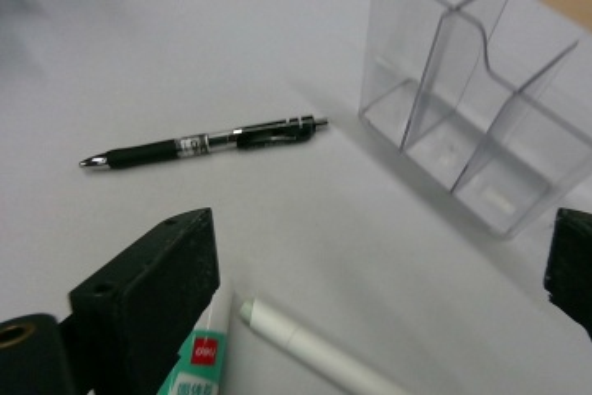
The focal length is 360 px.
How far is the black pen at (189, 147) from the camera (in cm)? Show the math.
True size ≈ 14.5 cm
Edges: (81, 166), (324, 125)
Apparent size = √((324 − 81)² + (166 − 125)²) = 246 px
Distance = focal length × true size ÷ apparent size = 360 × 14.5 ÷ 246 = 21.2 cm
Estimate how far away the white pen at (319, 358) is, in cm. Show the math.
True size ≈ 1.2 cm
Edges: (314, 367), (328, 344)
Apparent size = √((328 − 314)² + (367 − 344)²) = 27 px
Distance = focal length × true size ÷ apparent size = 360 × 1.2 ÷ 27 = 16.0 cm
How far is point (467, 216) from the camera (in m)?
0.211
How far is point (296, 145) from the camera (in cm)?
22.8
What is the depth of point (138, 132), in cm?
22.5
